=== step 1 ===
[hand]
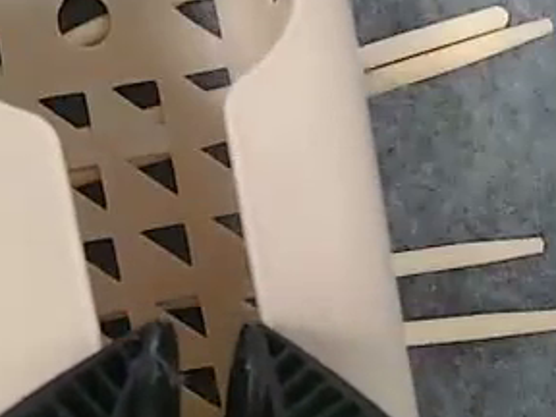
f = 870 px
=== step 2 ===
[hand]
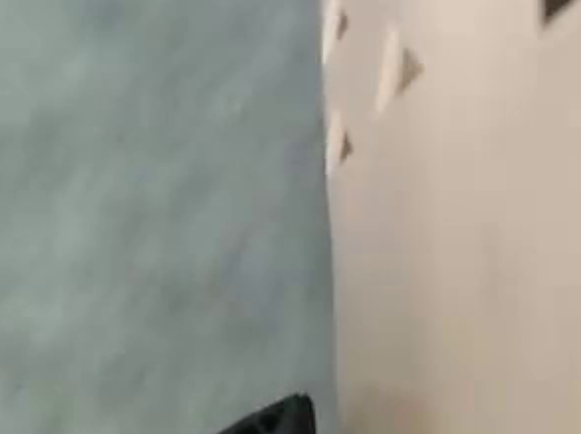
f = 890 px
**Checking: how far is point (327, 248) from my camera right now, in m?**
0.180

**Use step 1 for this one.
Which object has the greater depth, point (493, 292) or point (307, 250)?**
point (493, 292)

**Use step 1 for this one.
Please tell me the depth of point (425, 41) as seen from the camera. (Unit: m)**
0.203

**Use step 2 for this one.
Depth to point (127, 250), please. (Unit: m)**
0.182

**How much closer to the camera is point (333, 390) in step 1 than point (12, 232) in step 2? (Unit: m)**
0.067

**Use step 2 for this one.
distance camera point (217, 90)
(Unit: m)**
0.183

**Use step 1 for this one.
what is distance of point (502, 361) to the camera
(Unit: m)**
0.205

